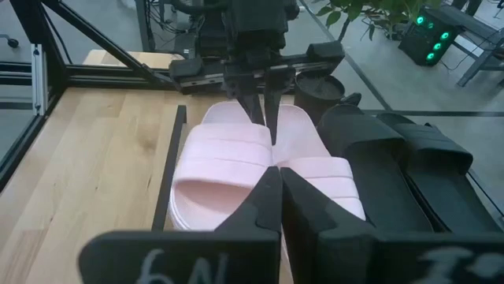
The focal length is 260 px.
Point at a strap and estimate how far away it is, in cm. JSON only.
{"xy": [345, 130], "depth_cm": 33.4}
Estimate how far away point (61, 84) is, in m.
0.610
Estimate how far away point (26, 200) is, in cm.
41.7
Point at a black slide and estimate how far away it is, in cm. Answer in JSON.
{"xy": [436, 161], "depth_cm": 34.5}
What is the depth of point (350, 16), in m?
0.428
